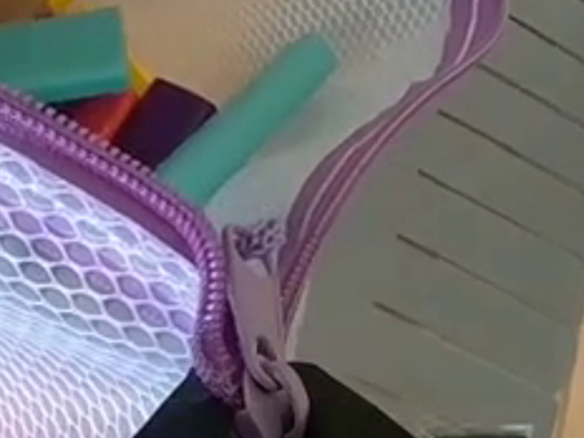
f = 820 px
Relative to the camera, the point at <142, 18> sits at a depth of 12.5in.
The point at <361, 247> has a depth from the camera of 14.0in.
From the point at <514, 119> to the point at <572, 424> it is 5.6in.
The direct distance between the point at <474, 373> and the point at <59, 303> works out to 10.6in.
